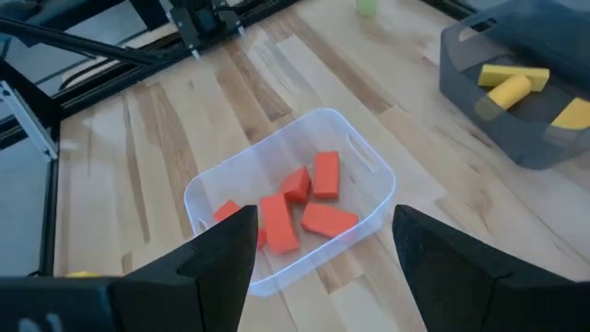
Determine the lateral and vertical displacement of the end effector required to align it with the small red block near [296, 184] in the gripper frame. left by 1.4 cm, down by 8.6 cm
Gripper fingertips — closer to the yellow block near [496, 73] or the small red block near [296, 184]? the small red block
